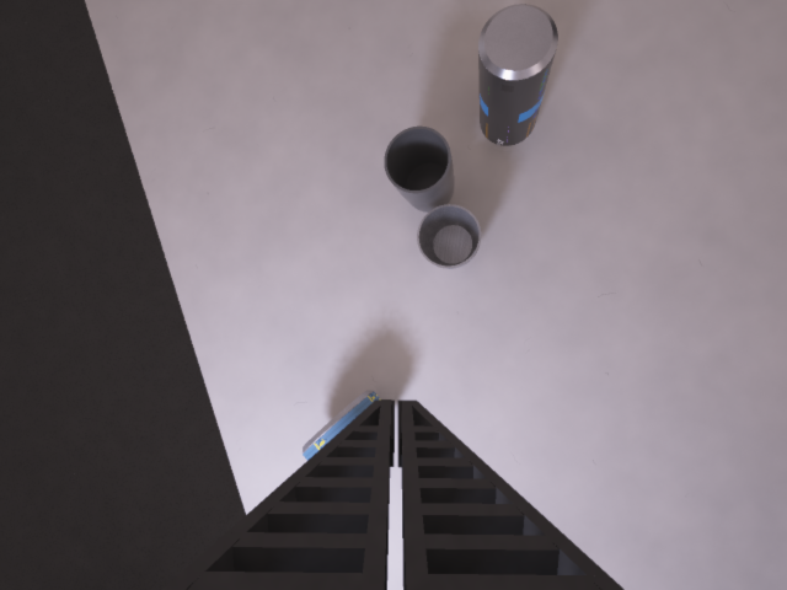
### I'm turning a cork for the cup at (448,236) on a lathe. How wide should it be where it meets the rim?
5.2 cm

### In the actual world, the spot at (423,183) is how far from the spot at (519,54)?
15.8 cm

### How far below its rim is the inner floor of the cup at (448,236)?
5.0 cm

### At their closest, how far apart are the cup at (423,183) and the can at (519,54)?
4.4 cm

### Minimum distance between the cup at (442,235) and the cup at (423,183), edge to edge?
0.8 cm

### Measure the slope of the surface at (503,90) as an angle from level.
90°

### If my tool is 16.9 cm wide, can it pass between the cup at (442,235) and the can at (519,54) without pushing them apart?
no

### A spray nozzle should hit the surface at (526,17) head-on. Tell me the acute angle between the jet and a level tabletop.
90°

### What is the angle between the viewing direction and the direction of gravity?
12°

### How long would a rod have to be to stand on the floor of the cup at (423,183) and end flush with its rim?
7.8 cm

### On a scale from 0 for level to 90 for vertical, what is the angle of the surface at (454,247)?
0°

